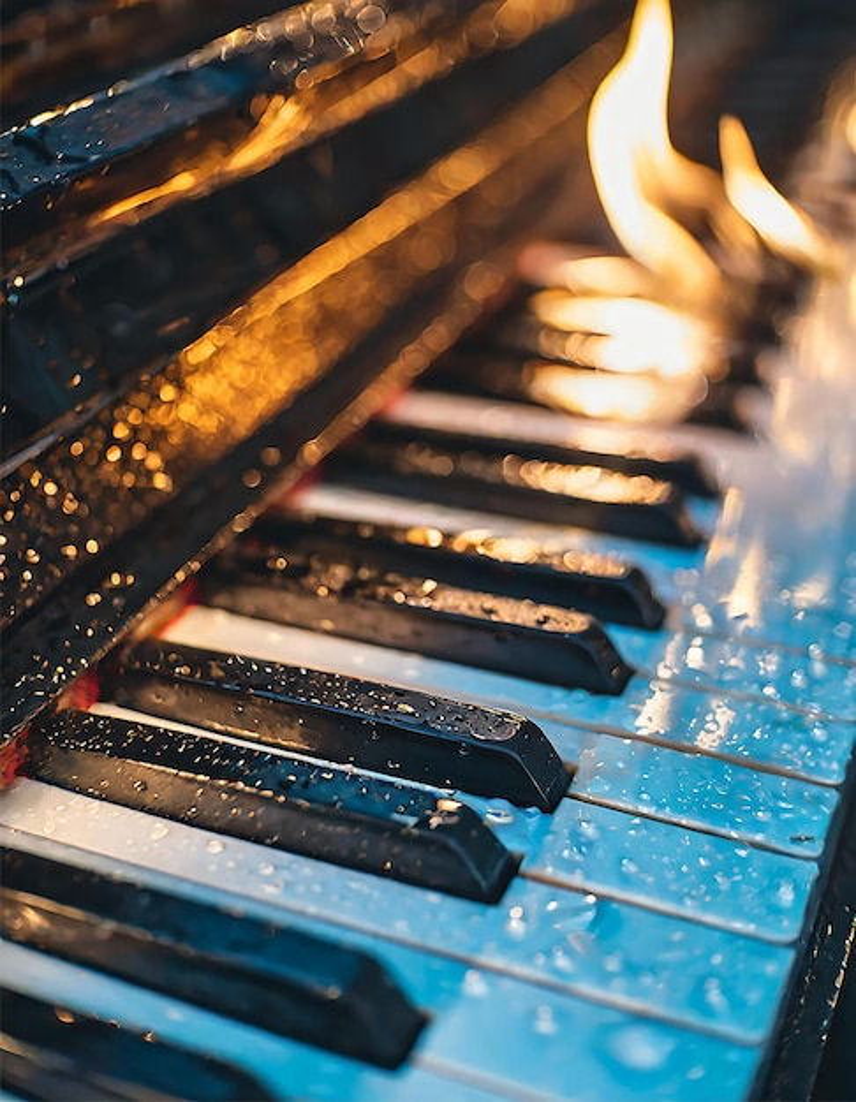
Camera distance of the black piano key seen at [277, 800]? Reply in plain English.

Depth: 0.320 meters.

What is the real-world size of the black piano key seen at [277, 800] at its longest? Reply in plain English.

It's 0.085 meters long.

